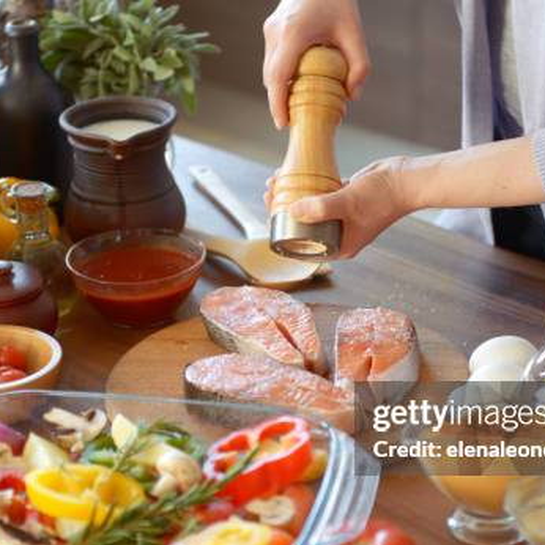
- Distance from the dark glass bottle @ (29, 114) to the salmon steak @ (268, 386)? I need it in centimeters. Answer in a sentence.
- As the crow flies, the salmon steak @ (268, 386) to the dark glass bottle @ (29, 114) is 45.9cm.
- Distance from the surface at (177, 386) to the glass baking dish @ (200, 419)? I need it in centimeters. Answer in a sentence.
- As the crow flies, the glass baking dish @ (200, 419) to the surface at (177, 386) is 18.0cm.
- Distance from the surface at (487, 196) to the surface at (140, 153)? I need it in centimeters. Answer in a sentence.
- As the crow flies, the surface at (140, 153) to the surface at (487, 196) is 32.2cm.
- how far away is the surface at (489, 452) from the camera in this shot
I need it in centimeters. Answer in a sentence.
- Measured from the camera, the surface at (489, 452) is 142.8cm away.
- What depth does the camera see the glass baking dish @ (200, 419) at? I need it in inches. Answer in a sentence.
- The distance from the camera to the glass baking dish @ (200, 419) is 56.7in.
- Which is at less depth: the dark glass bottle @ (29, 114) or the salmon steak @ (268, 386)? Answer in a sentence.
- Between the salmon steak @ (268, 386) and the dark glass bottle @ (29, 114), the nearer to the camera turns out to be the salmon steak.
